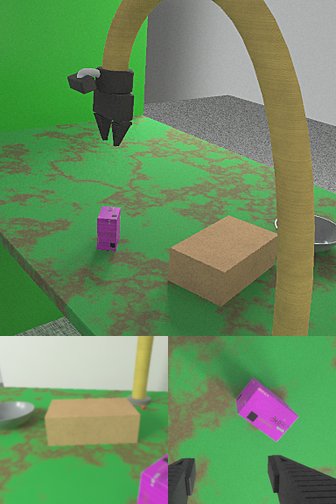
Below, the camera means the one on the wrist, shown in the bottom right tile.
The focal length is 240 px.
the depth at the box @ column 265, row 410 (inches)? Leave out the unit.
11.8
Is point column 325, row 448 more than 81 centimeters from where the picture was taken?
No.
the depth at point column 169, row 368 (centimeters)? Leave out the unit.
34.8
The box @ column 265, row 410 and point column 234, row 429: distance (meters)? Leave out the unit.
0.100
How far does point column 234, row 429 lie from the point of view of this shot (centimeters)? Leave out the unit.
38.6
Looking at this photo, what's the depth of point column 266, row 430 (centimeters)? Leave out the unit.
30.9
